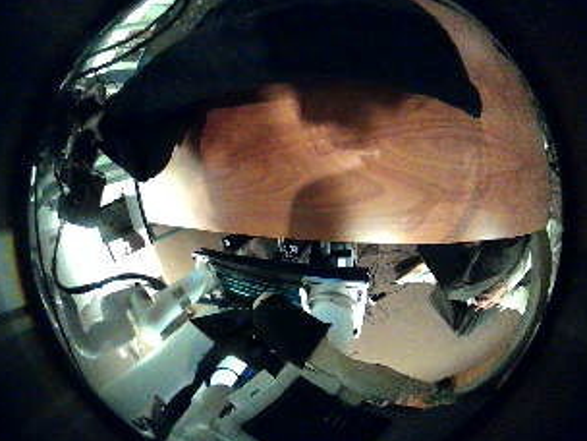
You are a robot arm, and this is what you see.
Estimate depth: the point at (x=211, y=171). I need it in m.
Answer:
0.238
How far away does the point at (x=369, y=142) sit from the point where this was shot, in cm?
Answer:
12.6
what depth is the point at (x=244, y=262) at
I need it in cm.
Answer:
39.0
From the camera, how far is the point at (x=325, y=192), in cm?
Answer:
16.6
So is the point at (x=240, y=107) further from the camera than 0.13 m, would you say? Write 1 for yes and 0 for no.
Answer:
1
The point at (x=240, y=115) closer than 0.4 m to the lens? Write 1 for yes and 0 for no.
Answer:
1
